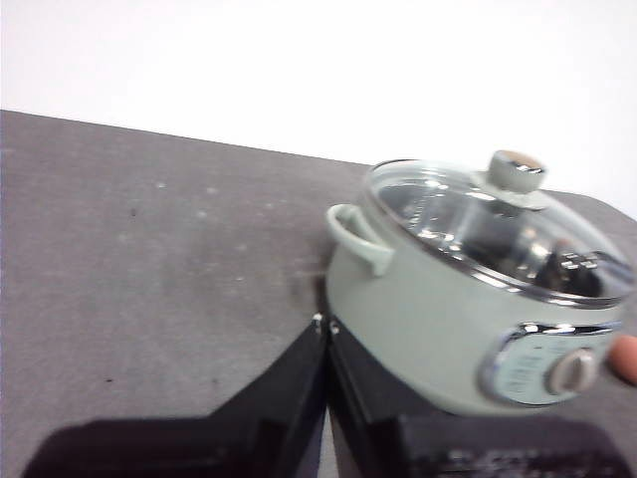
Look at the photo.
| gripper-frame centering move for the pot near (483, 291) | 10.5 cm right, 6.7 cm down |
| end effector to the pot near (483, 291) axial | 15.7 cm |
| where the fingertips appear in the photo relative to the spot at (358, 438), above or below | Above |
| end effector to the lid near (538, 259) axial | 28.1 cm |
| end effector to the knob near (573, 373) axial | 15.5 cm |
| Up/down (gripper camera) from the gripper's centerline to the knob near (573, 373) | Down |
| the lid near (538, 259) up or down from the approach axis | Down |
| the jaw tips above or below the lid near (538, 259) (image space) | Below |
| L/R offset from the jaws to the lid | 20.2 cm right |
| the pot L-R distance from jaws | 10.5 cm right |
